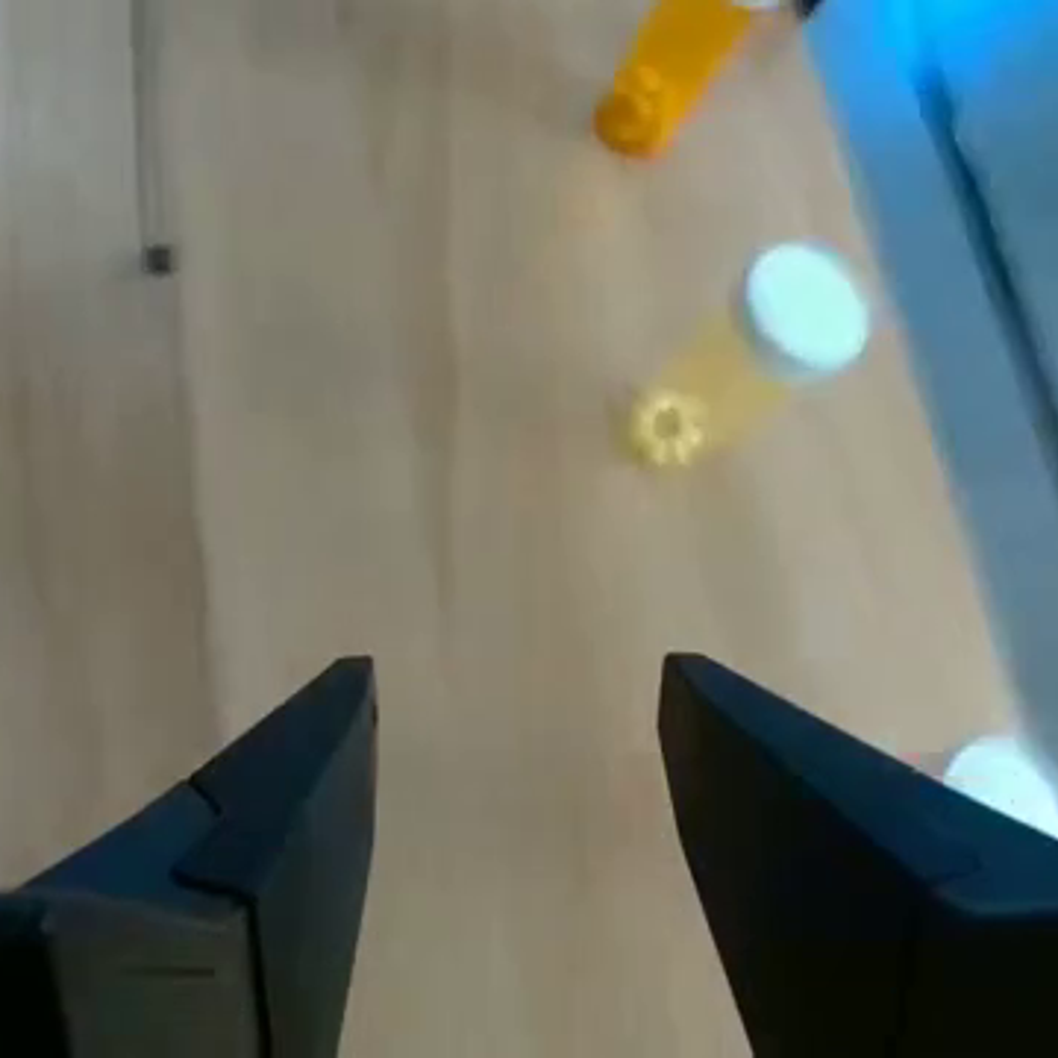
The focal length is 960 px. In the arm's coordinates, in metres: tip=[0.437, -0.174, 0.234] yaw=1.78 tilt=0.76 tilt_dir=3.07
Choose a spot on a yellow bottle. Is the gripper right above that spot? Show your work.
Yellow bottle: pixel (789, 333)
Going straight down, the gripper lands at: (298, 823)
Error right in the picture ≈ 0.062 m
Error up in the picture ≈ 0.075 m
Picture right, in the arm's axes = (cos(yaw), sin(yaw)) = (cos(1.78), sin(1.78)) = (-0.208, 0.978)
Picture up, in the arm's axes = (-sin(yaw), cos(yaw)) = (-0.978, -0.208)
Move = error right × picture right + error up × picture up = 0.062 × (-0.208, 0.978) + 0.075 × (-0.978, -0.208) = (-0.086, 0.045) m
Goal = tip + move = (0.437, -0.174) + (-0.086, 0.045) = (0.351, -0.129) m
Distance to move = √((-0.086)² + 0.045²) = 0.097 m
Lined up (within 0.02 m)? 0.097 ≥ 0.02, so no
